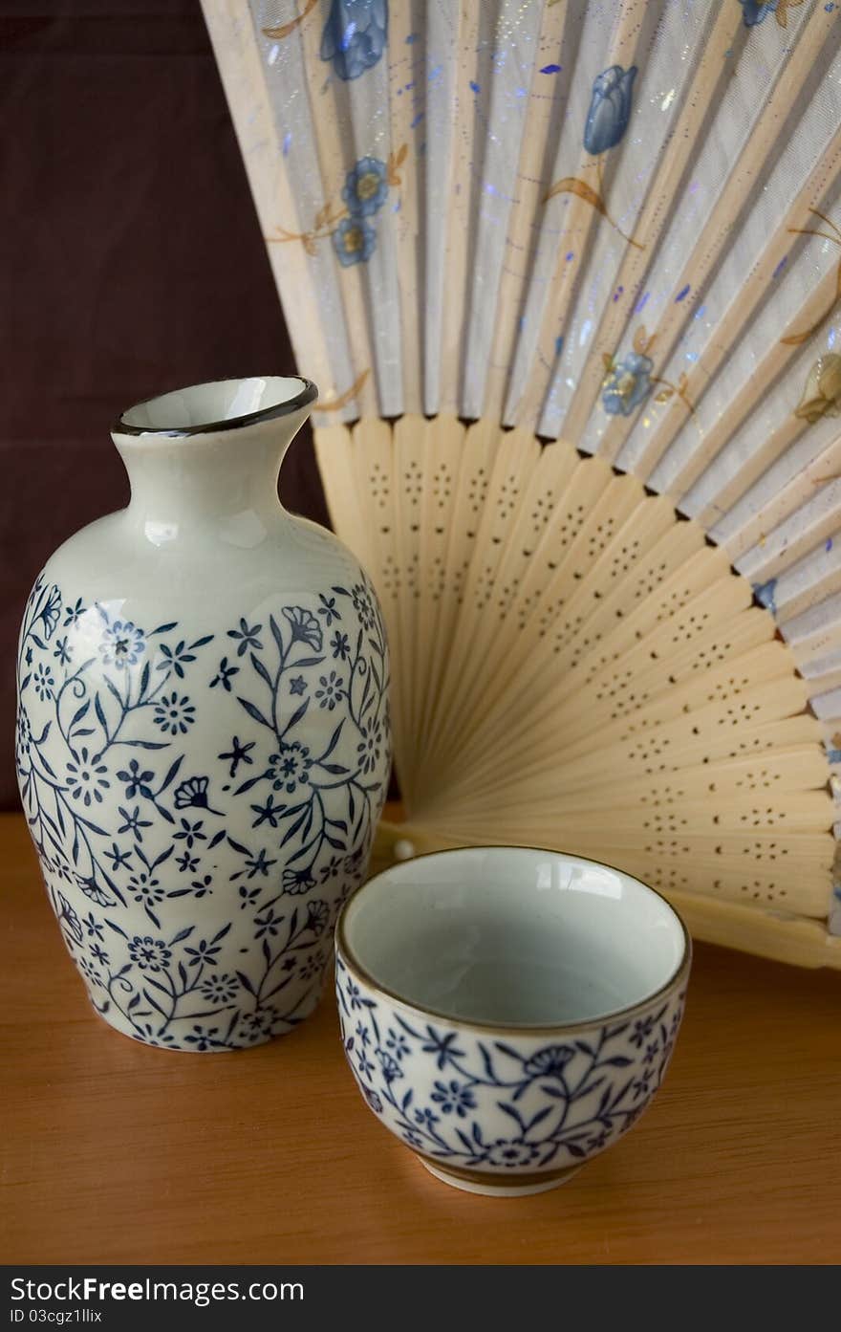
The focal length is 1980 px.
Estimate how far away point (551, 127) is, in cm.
38.2
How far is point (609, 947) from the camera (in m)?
0.363
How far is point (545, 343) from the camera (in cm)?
39.6
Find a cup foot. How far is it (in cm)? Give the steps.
Location: (501, 1187)
Edge pixels: (430, 1173), (576, 1173)
Apparent size = 576 − 430 = 146 px
Physical size ≈ 2.5 cm
Depth = focal length × physical size ÷ apparent size = 1980 × 2.5 ÷ 146 = 33.9 cm
